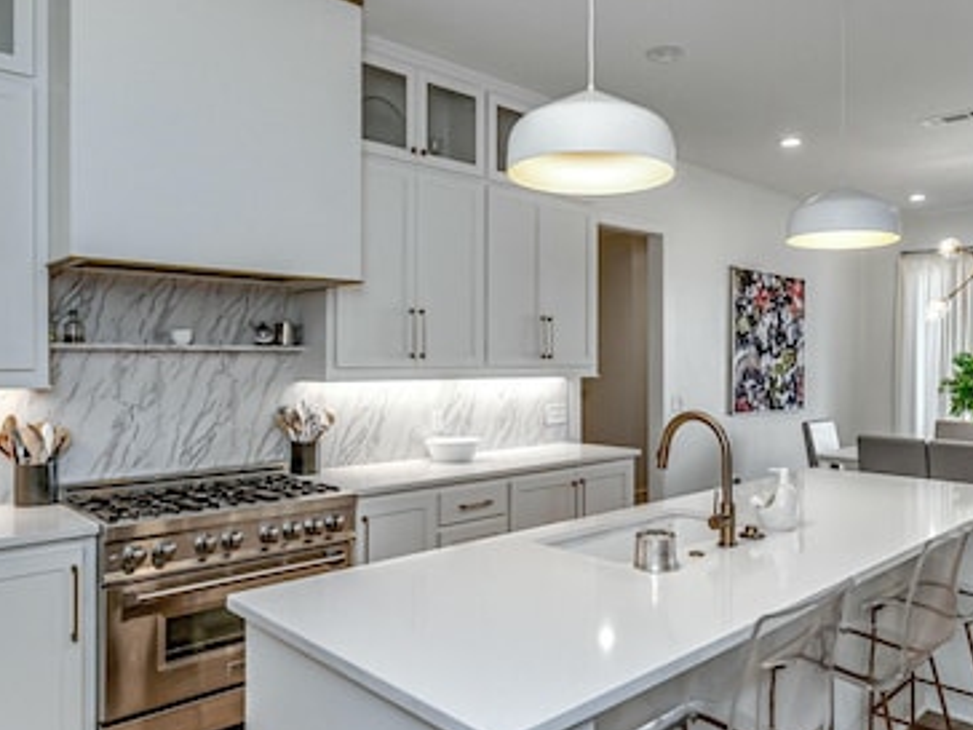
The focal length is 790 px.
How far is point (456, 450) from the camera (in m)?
3.86
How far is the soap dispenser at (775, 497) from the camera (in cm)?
246.1
